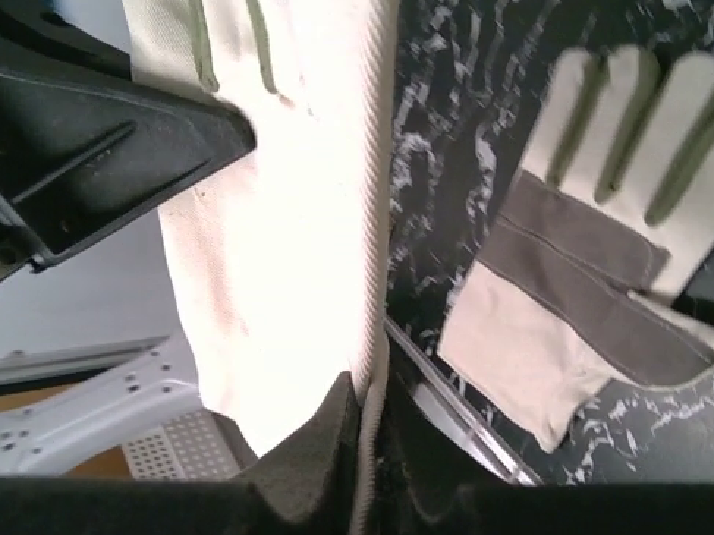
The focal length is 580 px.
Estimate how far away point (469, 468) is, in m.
0.084
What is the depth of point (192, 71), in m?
0.169
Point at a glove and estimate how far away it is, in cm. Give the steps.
Pixel: (634, 178)
Opposite edges: (539, 444), (706, 55)
Size in the image = sqrt((706 - 539)^2 + (444 - 55)^2) = 423 px
True size: about 25.5 cm
Depth = focal length * true size / size in the image = 580 * 25.5 / 423 = 35.0 cm
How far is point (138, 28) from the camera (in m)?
0.167
